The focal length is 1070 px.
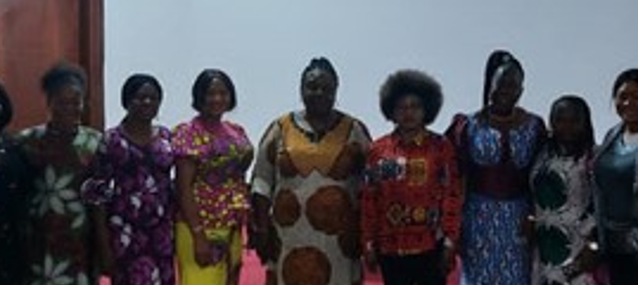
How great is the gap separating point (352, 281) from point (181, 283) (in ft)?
2.18

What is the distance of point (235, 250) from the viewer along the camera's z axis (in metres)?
4.30

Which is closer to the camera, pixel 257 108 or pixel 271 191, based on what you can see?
pixel 271 191

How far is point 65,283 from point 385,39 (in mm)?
3450

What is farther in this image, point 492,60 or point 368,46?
point 368,46

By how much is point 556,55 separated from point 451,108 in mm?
756

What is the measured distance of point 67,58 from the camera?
22.1ft

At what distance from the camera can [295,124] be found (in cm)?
421

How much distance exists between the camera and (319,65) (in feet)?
13.5

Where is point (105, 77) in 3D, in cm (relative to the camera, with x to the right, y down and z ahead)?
(-132, -41, 683)

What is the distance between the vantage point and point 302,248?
417 cm

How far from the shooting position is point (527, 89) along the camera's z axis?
6860mm

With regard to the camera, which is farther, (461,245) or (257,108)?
(257,108)

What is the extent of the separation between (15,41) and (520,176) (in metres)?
3.69

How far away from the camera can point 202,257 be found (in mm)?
4146

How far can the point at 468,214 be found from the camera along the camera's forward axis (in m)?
4.09

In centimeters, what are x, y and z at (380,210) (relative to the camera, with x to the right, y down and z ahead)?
(24, 26, 407)

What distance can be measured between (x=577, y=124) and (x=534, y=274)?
62 cm

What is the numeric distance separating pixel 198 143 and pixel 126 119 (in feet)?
0.91

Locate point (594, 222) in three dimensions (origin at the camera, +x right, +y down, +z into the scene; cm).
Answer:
(103, 30, 390)

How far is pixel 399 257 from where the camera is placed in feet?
13.3
